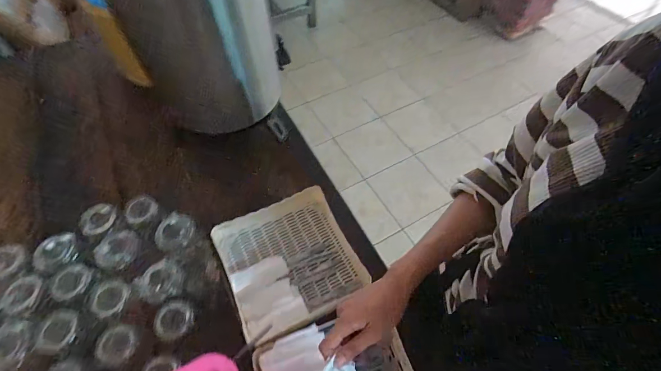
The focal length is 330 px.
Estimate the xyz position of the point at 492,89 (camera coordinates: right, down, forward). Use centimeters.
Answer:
(95.3, -56.5, 191.5)

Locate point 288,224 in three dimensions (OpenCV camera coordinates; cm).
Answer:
(-8.0, 7.5, 62.5)

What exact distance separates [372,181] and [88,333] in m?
1.205

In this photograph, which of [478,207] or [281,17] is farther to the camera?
[281,17]

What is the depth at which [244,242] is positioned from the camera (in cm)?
60.9

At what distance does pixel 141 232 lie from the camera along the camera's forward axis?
1.835 ft

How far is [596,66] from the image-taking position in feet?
0.791

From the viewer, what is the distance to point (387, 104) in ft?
5.586

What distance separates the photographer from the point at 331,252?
604 mm

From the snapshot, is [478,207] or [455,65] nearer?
[478,207]

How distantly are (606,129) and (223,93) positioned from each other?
0.621m

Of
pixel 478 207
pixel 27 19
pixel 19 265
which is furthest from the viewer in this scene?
pixel 27 19

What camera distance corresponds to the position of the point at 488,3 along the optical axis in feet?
6.207

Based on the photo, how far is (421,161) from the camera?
1548mm

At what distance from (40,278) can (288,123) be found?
519mm

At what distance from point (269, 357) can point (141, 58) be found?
52.8 centimetres

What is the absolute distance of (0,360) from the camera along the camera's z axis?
1.472 ft

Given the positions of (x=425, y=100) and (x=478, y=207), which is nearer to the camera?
(x=478, y=207)

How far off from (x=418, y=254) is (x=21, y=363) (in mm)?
541

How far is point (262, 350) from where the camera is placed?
466 mm

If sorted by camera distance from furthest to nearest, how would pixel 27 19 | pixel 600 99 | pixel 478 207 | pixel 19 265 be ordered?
pixel 27 19 > pixel 19 265 > pixel 478 207 > pixel 600 99

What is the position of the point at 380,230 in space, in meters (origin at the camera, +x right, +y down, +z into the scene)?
(0.212, 0.189, 1.381)

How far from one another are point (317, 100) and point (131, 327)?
1451mm
